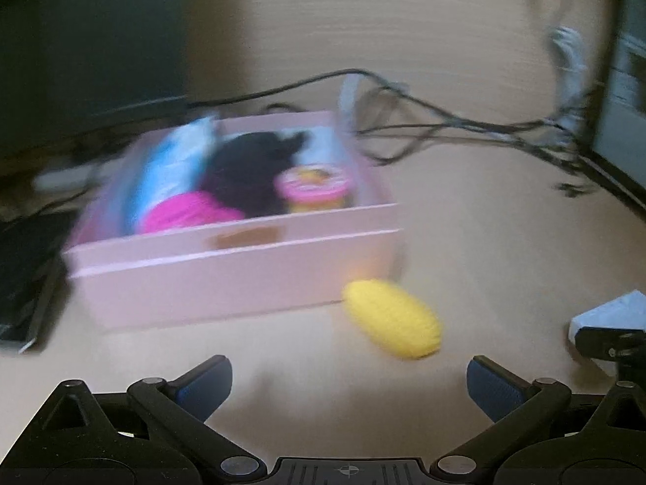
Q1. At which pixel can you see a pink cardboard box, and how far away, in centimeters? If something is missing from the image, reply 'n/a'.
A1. [238, 269], 19.6 cm

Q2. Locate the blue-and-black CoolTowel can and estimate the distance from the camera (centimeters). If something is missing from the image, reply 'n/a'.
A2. n/a

